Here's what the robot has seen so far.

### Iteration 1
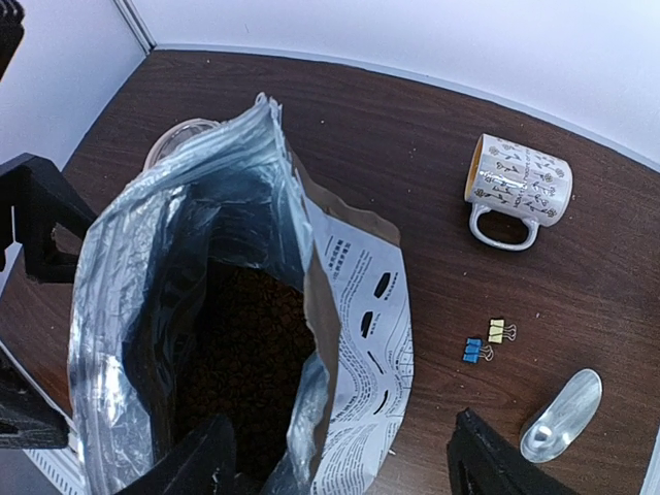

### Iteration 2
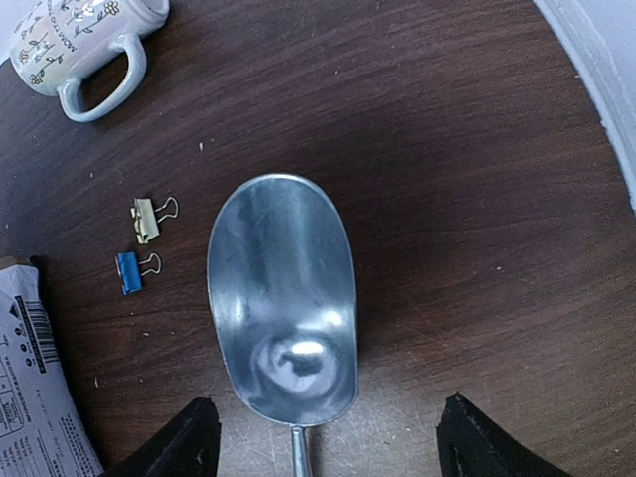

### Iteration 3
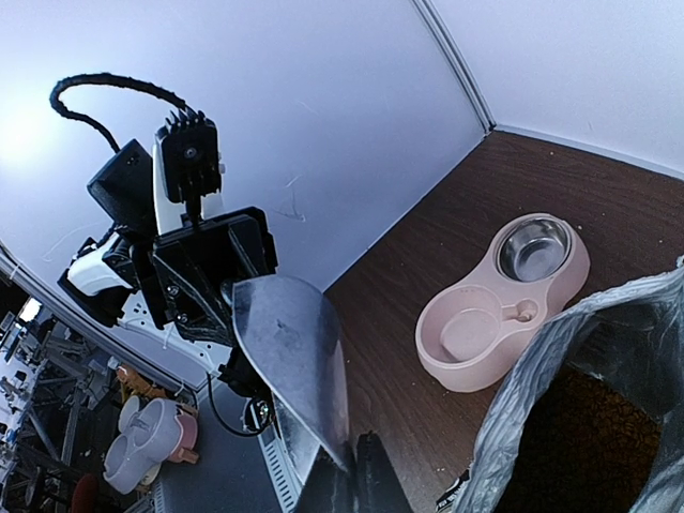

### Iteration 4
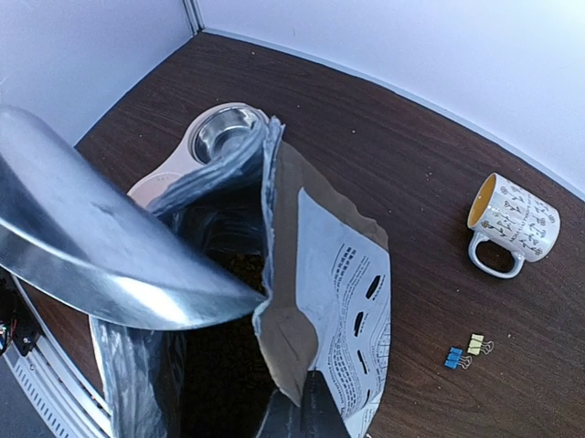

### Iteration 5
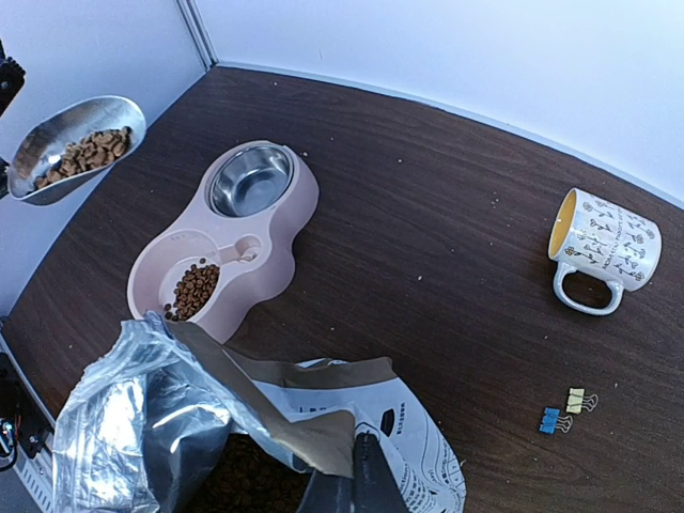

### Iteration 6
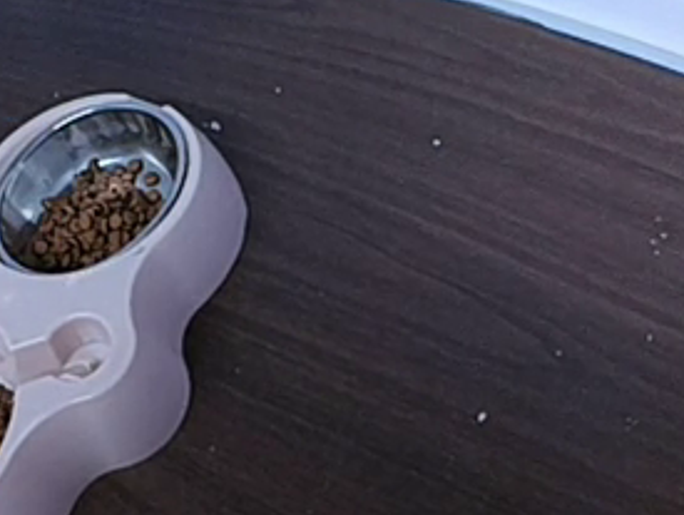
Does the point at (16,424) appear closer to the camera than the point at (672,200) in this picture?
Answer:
yes
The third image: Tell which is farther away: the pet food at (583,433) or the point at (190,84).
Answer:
the point at (190,84)
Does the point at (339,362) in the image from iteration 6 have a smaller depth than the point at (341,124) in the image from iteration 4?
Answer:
yes
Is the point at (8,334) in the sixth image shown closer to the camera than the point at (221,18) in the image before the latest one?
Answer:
yes
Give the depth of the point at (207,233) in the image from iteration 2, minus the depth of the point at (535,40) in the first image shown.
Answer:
-7.6 inches
